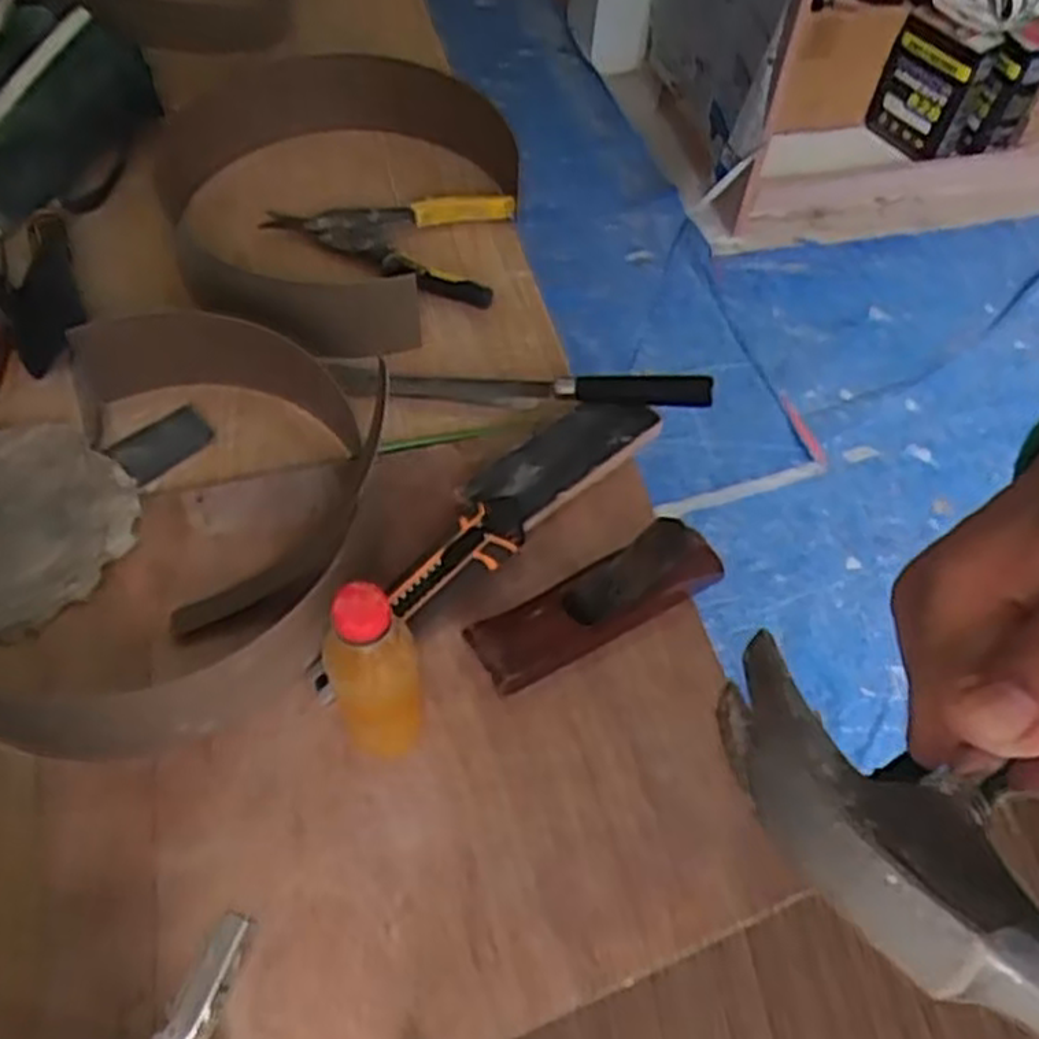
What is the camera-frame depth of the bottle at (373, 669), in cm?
57.2
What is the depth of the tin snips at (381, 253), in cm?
90.2
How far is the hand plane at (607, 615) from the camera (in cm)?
67.9
